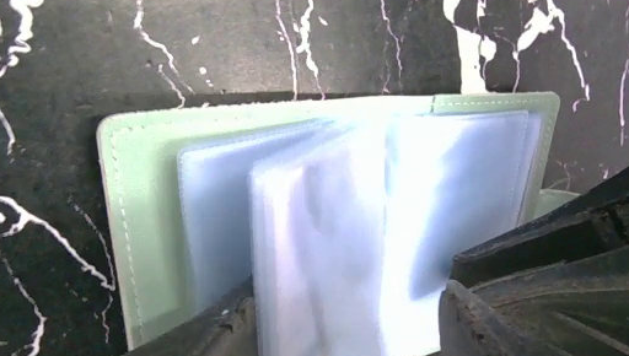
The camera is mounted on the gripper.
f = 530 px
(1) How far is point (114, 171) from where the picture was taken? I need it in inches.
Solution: 5.5 inches
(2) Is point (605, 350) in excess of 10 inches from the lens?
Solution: No
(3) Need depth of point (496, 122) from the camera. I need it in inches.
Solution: 7.3 inches
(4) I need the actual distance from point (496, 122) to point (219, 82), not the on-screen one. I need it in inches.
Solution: 3.9 inches
